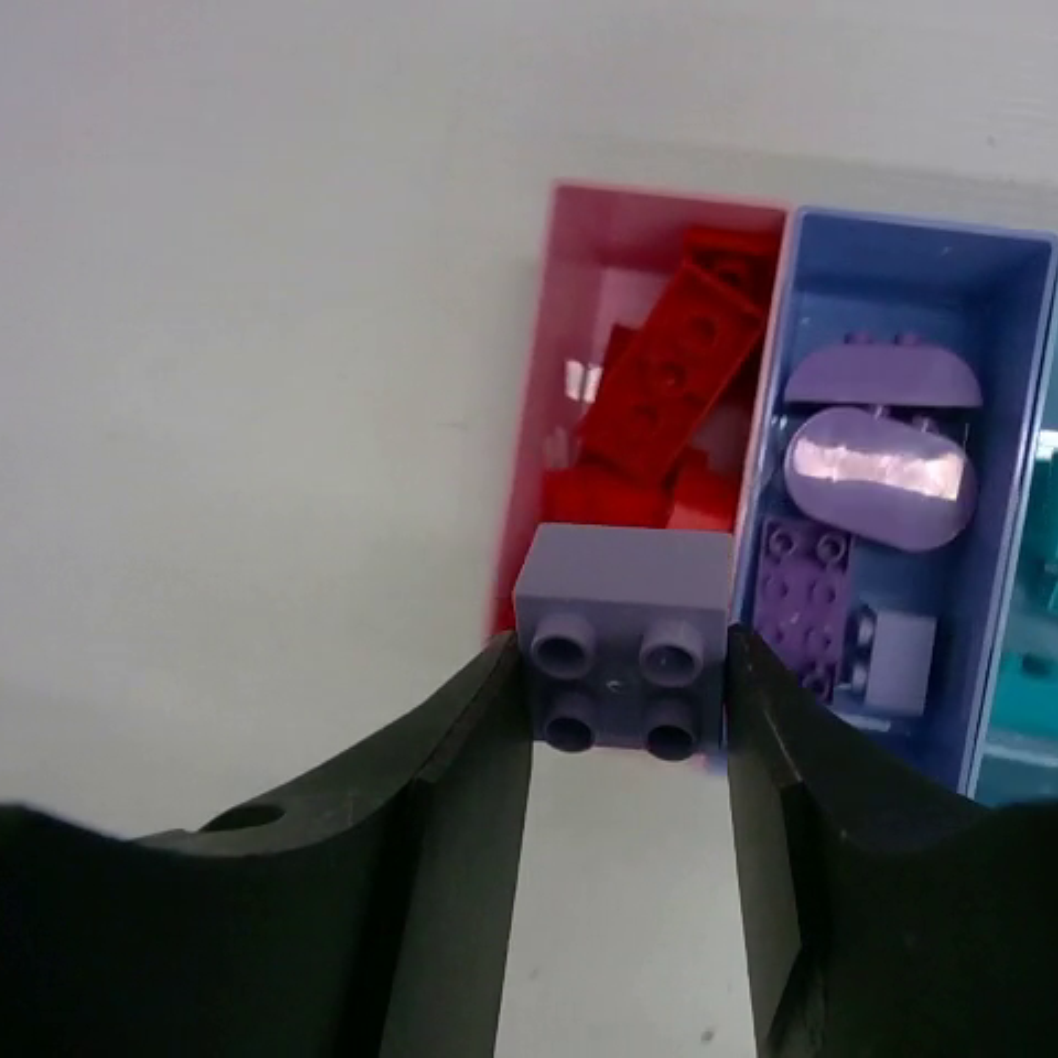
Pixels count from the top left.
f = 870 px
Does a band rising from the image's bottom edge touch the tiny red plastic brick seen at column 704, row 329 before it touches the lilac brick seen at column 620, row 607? no
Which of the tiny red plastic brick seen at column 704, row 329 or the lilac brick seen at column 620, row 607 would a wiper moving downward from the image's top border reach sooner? the tiny red plastic brick
